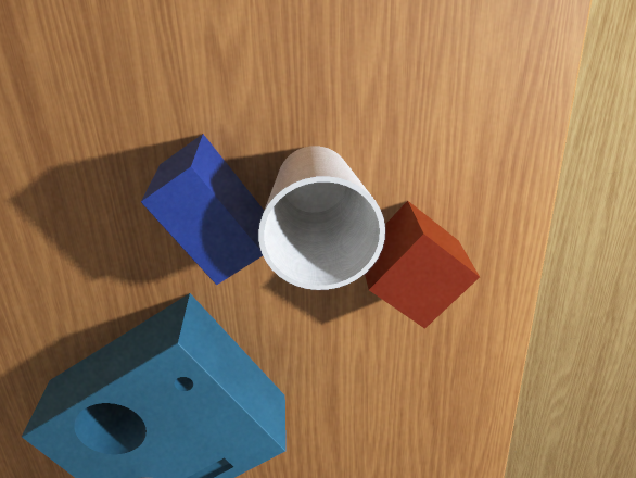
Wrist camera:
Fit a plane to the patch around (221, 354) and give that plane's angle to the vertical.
0 degrees
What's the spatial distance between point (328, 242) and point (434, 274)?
7.1 centimeters
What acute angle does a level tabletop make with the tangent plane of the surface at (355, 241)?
82 degrees
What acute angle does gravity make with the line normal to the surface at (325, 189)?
0 degrees
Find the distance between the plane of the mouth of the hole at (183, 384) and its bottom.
0.9 centimeters
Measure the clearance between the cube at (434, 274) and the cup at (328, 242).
2.9 centimeters
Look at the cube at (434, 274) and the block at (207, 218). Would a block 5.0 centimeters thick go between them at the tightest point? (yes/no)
Yes
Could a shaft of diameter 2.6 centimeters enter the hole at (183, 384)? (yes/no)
No
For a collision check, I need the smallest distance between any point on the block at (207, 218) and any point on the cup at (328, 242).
0.8 centimeters
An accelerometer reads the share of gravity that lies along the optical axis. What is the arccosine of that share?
27 degrees
